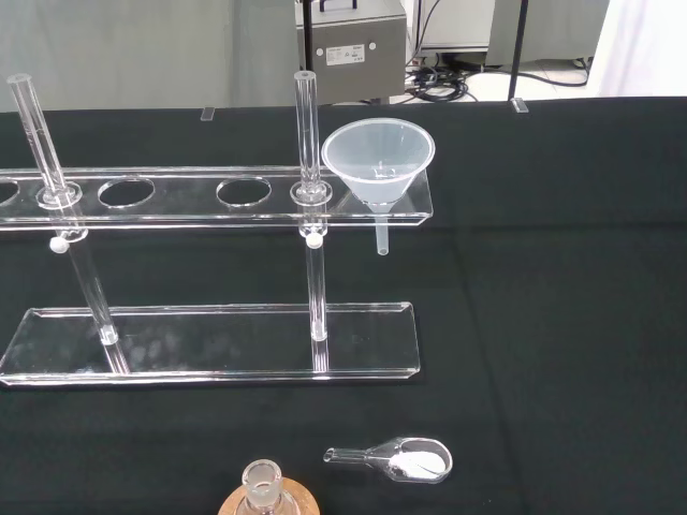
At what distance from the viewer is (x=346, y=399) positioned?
0.607m

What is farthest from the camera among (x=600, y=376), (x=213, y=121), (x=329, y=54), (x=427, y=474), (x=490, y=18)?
(x=490, y=18)

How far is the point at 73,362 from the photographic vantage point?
64.4 cm

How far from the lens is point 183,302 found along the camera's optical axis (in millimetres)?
708

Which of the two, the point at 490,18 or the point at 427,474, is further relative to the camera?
the point at 490,18

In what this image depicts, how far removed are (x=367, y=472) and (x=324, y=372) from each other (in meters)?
0.114

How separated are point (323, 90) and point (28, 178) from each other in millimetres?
1568

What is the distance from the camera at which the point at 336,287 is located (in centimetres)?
72.3

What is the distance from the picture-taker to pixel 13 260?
76.3 cm

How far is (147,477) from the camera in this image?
54.9cm

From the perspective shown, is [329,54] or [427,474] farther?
[329,54]

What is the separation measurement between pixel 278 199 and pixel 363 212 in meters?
0.071

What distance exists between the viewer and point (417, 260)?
2.485 ft

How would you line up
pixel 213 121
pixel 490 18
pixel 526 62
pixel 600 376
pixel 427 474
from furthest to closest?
pixel 526 62 → pixel 490 18 → pixel 213 121 → pixel 600 376 → pixel 427 474

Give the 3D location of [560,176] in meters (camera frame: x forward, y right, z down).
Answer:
(0.890, 0.289, -0.111)

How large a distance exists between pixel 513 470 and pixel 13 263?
0.587m

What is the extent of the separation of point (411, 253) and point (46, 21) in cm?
136.7

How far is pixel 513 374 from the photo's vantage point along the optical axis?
2.061 feet

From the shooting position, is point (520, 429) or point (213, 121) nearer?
point (520, 429)

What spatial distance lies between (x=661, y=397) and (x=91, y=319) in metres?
0.564

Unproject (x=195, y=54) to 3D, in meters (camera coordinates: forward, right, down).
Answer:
(1.756, -0.400, -0.546)

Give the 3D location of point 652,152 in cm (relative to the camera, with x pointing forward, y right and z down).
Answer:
(93.1, 42.9, -14.9)

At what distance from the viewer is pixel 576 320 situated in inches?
26.86
